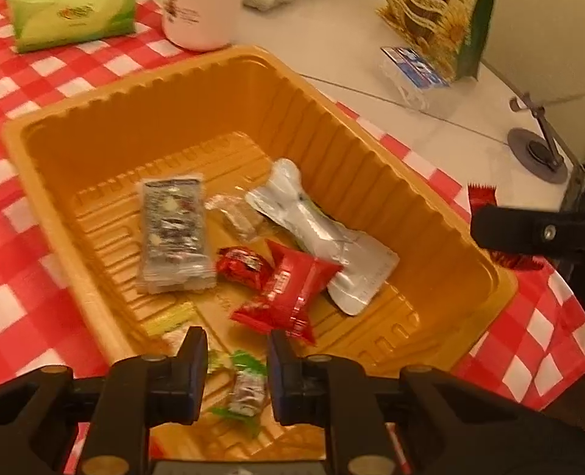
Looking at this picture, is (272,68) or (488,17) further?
(488,17)

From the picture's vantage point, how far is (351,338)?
0.282 m

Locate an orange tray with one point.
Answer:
(56, 182)

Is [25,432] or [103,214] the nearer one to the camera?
[25,432]

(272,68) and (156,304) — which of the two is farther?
(272,68)

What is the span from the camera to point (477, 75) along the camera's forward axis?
0.530 metres

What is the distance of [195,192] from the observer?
0.975ft

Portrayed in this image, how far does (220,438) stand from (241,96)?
0.846 ft

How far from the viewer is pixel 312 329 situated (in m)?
0.260

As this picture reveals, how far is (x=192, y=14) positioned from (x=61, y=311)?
12.11 inches

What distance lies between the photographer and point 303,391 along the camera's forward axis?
0.317ft

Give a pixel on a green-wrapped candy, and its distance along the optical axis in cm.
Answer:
[245,393], 23.2 cm

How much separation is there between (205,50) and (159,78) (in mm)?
167

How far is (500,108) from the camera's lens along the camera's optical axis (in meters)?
0.520

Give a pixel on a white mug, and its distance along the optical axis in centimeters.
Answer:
(198,0), 38.7 centimeters

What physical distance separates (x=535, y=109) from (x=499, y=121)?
0.180 ft

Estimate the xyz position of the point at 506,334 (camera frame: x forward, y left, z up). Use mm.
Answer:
(314, -164, -73)

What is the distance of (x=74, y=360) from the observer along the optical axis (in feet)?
0.767

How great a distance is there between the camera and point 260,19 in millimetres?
517

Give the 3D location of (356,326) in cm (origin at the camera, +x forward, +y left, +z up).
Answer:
(28.9, -4.2, -5.7)
